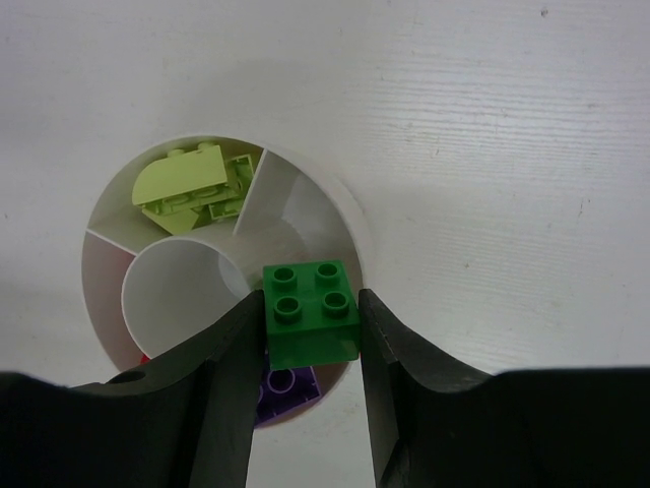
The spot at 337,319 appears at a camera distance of 0.13 m.
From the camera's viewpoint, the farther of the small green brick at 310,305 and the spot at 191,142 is the spot at 191,142.
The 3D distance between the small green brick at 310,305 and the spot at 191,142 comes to 0.10 m.
